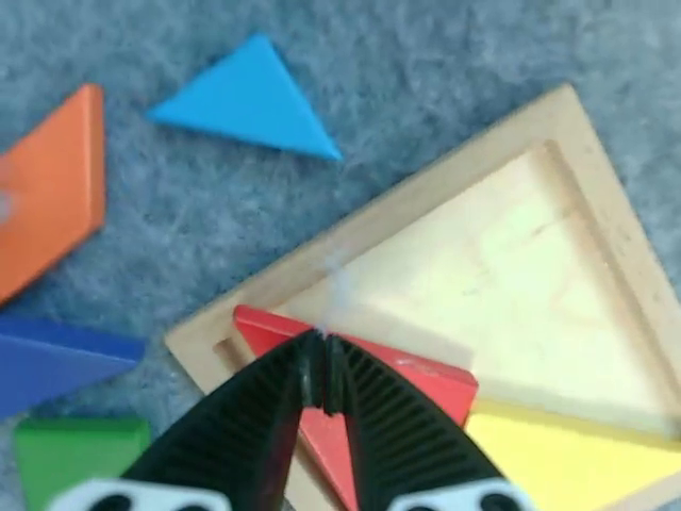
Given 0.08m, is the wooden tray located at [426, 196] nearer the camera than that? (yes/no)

No.

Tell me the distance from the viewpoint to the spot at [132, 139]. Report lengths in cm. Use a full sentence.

In camera coordinates, the spot at [132, 139] has a depth of 12.1cm.

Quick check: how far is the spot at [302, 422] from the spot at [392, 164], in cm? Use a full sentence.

From the spot at [302, 422] to the spot at [392, 164] it is 7.4cm.

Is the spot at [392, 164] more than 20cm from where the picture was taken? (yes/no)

No.

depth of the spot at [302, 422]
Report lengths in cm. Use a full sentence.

From the lens, the spot at [302, 422] is about 13.3cm away.

